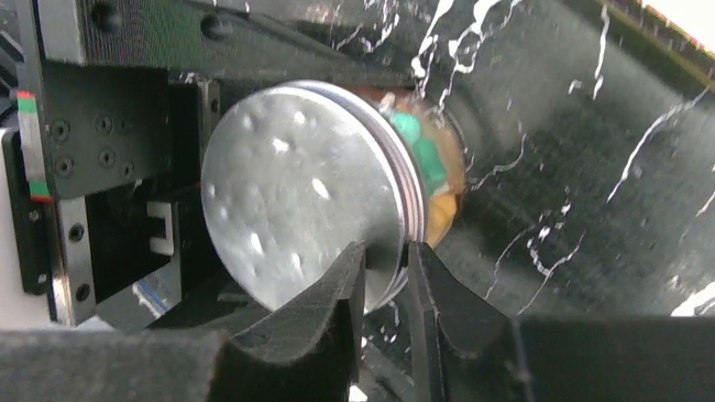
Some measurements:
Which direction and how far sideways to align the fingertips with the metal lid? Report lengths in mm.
left: 25

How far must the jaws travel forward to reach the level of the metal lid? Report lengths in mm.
21

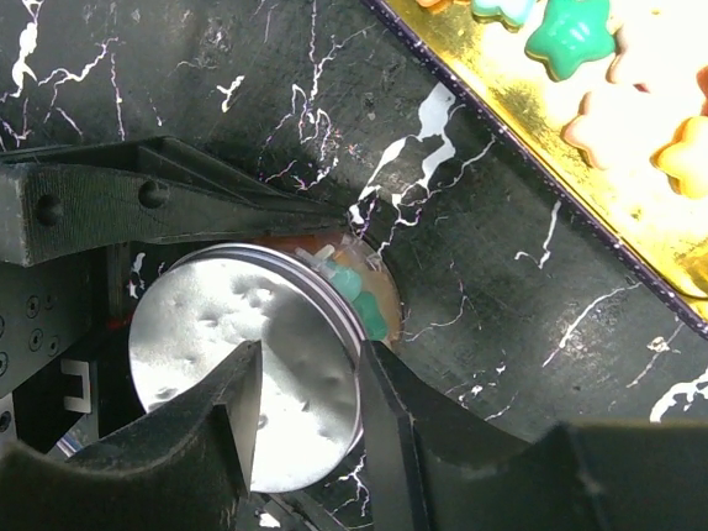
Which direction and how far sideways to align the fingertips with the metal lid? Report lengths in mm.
left: 22

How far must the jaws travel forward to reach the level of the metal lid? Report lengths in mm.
19

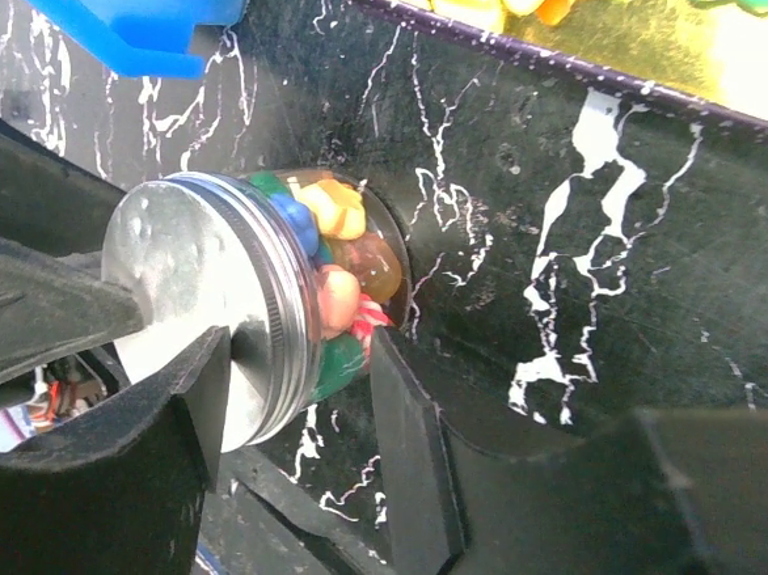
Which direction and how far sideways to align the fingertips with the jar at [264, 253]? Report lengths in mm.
left: 9

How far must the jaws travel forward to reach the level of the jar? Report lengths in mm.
13

